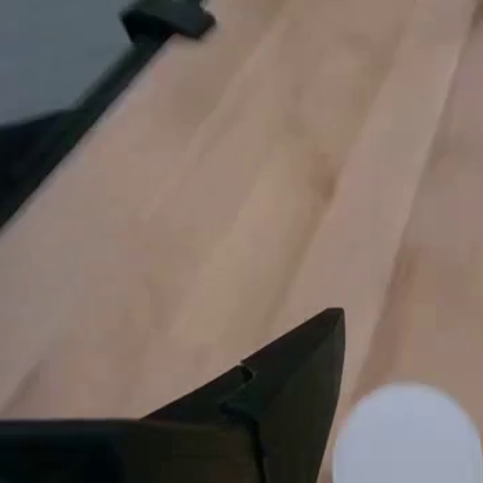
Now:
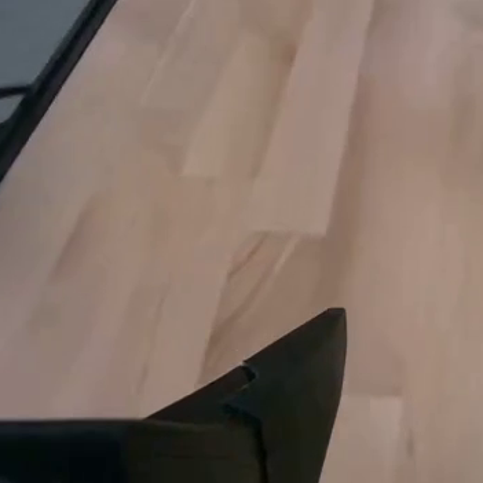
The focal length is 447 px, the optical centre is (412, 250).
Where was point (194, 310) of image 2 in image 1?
out of view
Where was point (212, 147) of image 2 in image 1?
[215, 303]
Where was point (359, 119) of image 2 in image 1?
[396, 297]
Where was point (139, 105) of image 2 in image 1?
[141, 221]
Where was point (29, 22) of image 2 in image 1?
[41, 82]
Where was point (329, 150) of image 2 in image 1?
[354, 337]
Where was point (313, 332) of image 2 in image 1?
on the gripper
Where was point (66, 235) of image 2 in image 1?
[6, 401]
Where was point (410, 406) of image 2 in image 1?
out of view
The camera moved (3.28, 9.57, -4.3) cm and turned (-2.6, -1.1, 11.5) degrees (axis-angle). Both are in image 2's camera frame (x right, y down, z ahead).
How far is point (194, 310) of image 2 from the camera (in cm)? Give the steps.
In image 1: out of view, so can't triangulate
Depth by eye: about 21.5 cm
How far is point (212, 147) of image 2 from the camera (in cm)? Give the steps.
In image 1: (215, 303)
Lens distortion: small
With the camera's turn undone = (215, 303) rotated by (2.6, 1.1, -11.5) degrees = (239, 319)
Shift in y = 319 - 147 = 172 px
Pixels from centre = 319 - 250 = 69 px
Depth = (focal length * move down - pixels from centre * move ahead) / shift = (447 * 9.57 - 69 * (-4.3)) / 172 = (4277.79 - (-296.7)) / 172 = 4574.49 / 172 = 26.6 cm
